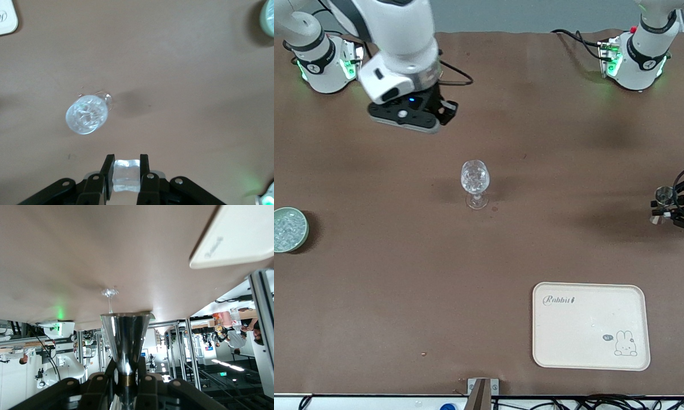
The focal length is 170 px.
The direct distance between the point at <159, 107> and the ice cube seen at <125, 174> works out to 38 centimeters.
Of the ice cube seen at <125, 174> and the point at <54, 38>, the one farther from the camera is the point at <54, 38>.
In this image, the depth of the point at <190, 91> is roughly 50 centimeters.
